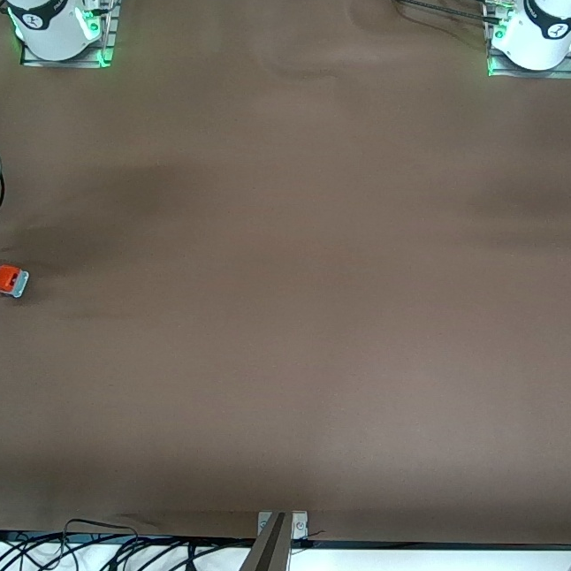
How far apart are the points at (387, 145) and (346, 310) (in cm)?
36.4
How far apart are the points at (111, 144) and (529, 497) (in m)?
1.026
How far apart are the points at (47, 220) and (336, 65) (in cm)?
67.9
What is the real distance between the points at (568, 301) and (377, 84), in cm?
58.6
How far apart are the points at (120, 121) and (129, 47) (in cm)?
19.0
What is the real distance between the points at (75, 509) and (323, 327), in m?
0.523
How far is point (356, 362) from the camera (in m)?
1.048
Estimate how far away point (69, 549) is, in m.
0.947
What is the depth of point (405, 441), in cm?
100.0
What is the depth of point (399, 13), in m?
1.286
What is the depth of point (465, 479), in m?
0.984
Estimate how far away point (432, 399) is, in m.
1.025
